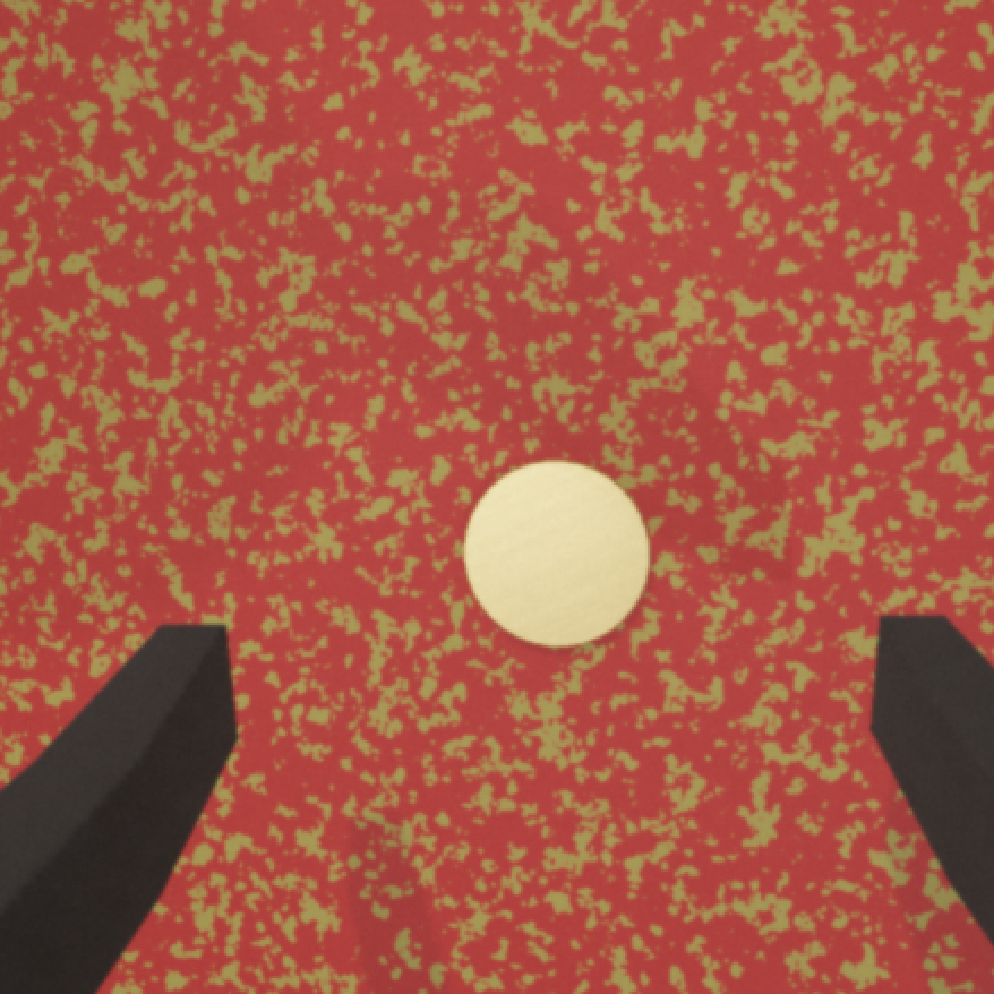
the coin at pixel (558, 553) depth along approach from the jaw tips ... 3 centimetres
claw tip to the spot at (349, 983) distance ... 7 centimetres
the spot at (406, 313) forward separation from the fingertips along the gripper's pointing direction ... 4 centimetres
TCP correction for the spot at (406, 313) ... 2 centimetres to the left and 3 centimetres up
